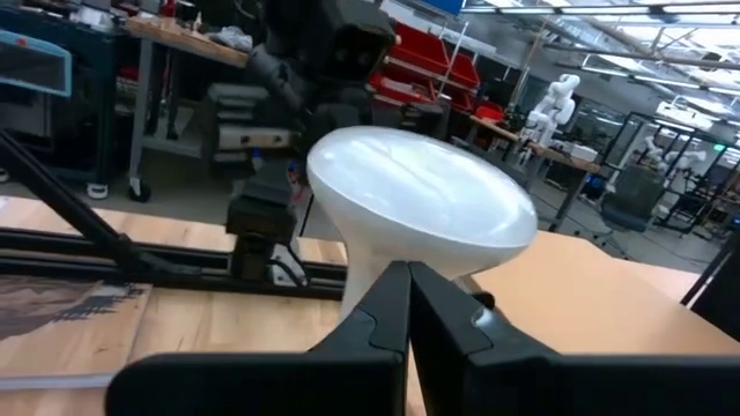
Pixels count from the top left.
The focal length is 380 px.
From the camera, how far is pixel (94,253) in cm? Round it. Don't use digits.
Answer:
forty-seven centimetres
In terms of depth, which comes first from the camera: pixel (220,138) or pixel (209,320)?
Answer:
pixel (220,138)
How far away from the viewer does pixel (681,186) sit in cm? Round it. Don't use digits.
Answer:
four hundred eighty-eight centimetres
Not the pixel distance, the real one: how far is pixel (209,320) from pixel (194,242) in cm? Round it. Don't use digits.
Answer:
eighteen centimetres
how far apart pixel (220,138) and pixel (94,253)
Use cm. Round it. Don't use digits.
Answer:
thirty-seven centimetres
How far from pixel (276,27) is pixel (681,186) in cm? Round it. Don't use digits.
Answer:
six hundred seventeen centimetres
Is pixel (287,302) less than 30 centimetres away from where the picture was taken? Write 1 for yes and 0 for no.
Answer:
0
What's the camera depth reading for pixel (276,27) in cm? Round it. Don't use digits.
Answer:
twenty-nine centimetres
